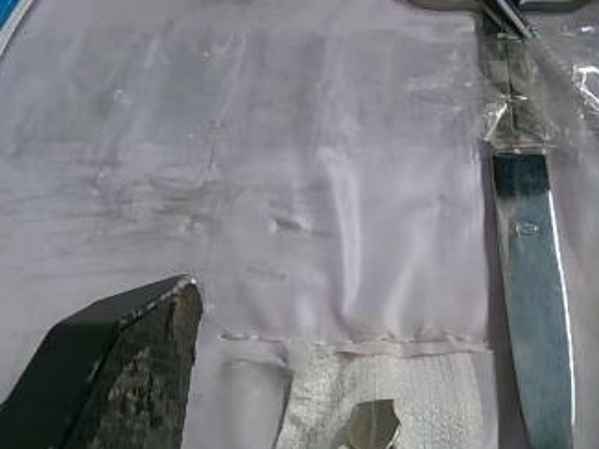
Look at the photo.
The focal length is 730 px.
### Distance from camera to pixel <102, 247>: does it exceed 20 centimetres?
No

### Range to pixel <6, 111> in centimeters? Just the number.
13.5

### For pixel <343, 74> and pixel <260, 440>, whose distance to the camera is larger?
pixel <343, 74>

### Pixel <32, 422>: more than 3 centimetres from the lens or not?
Yes

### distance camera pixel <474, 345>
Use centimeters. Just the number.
9.5

